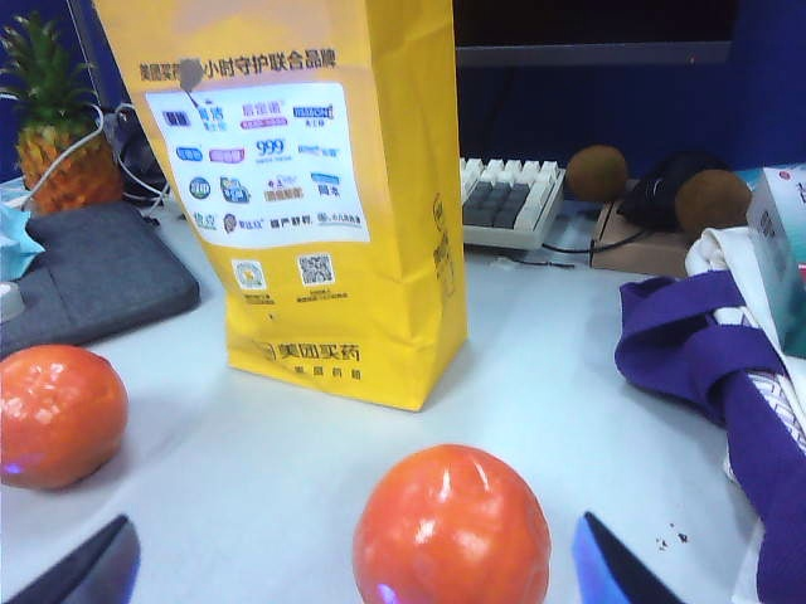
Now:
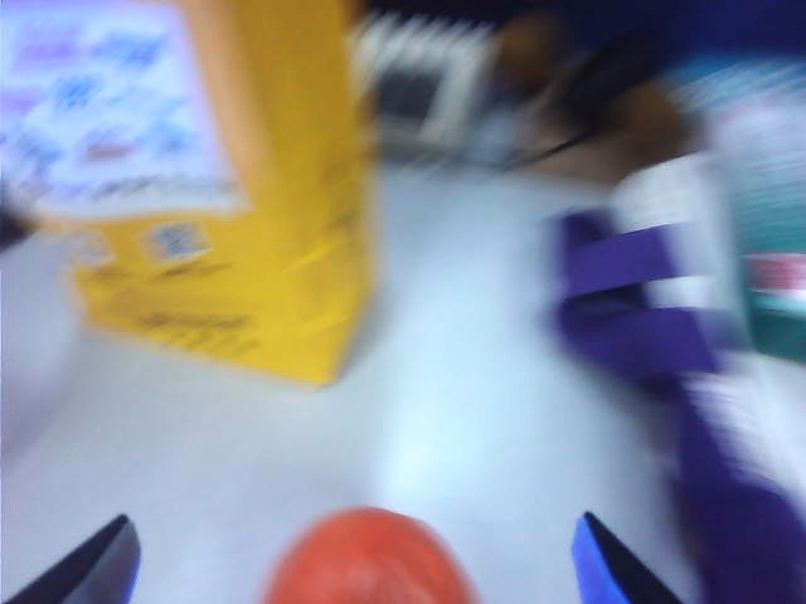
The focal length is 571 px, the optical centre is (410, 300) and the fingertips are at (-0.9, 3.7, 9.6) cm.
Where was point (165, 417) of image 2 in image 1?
[283, 432]
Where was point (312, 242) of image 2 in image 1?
[414, 265]
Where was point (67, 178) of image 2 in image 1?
[245, 216]
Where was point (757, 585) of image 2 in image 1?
out of view
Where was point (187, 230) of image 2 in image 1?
[320, 262]
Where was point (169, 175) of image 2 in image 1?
[315, 213]
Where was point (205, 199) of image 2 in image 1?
[337, 232]
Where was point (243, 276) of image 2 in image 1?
[358, 303]
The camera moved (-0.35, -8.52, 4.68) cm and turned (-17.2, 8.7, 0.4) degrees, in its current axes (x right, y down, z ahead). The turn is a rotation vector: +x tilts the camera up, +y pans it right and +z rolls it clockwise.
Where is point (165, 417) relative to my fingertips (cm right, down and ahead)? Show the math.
Match in image 1: (283, 432)
Lens distortion: small
Corrected for the turn = (283, 432) rotated by (17.2, -8.7, -0.4) degrees = (192, 261)
Disparity in y = 261 - 417 = -156 px
Pixels from centre = 261 - 300 = -39 px
Depth = (focal length × move down - pixels from centre × move ahead) / disparity = (571 × (-8.52) - (-39) × 4.68) / (-156) = (-4864.92 - (-182.52)) / (-156) = -4682.4 / (-156) = 30.0 cm
Right of the camera = (x - centre x) × depth / focal length = (165 - 410) × 30.0 / 571 = -12.9 cm
Down from the camera = (y - centre y) × depth / focal length = (417 - 300) × 30.0 / 571 = 6.1 cm
From the fingertips = (right, down, depth) - fingertips = (-12.9, 6.1, 30.0) - (-0.9, 3.7, 9.6) = (-12.0, 2.4, 20.4) cm
Between the fingers? no
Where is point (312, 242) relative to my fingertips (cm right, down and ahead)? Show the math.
Match in image 1: (414, 265)
Lens distortion: small
Corrected for the turn = (414, 265) rotated by (17.2, -8.7, -0.4) degrees = (322, 83)
Disparity in y = 83 - 242 = -159 px
Pixels from centre = 83 - 300 = -217 px
Depth = (focal length × move down - pixels from centre × move ahead) / disparity = (571 × (-8.52) - (-217) × 4.68) / (-159) = (-4864.92 - (-1015.56)) / (-159) = -3849.36 / (-159) = 24.2 cm
Right of the camera = (x - centre x) × depth / focal length = (312 - 410) × 24.2 / 571 = -4.2 cm
Down from the camera = (y - centre y) × depth / focal length = (242 - 300) × 24.2 / 571 = -2.5 cm
From the fingertips = (right, down, depth) - fingertips = (-4.2, -2.5, 24.2) - (-0.9, 3.7, 9.6) = (-3.3, -6.2, 14.6) cm
Between the fingers? no
